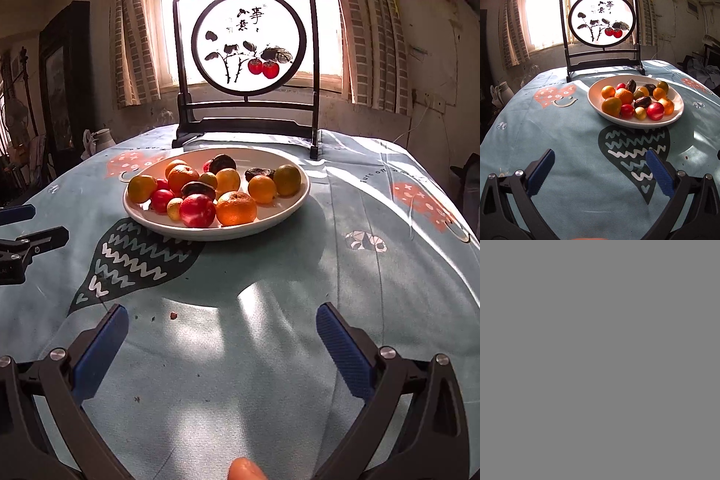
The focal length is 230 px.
[request] Which is at a greater distance from the camera, the round painted screen located at (249,48) or the white plate located at (264,225)?
[reply] The round painted screen
[request] Which is at a greater distance from the camera, pixel (240,103) or pixel (396,320)?
[reply] Pixel (240,103)
[request] Which is at a greater distance from the camera, pixel (193,406) or pixel (190,369)?
[reply] Pixel (190,369)
[request] Which is at a greater distance from the camera, pixel (235,379) or pixel (327,158)?
[reply] Pixel (327,158)
